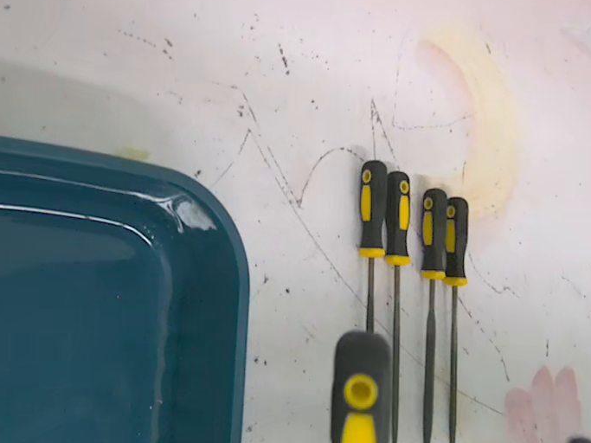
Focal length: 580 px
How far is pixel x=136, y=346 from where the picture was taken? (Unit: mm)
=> About 311 mm.
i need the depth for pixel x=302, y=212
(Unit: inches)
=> About 15.0 in.
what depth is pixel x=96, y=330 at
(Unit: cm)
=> About 30.1 cm.
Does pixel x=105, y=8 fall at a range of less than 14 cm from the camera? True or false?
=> False.
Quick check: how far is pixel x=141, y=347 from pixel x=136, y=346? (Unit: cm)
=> About 0.3 cm.
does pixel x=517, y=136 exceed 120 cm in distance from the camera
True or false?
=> False.
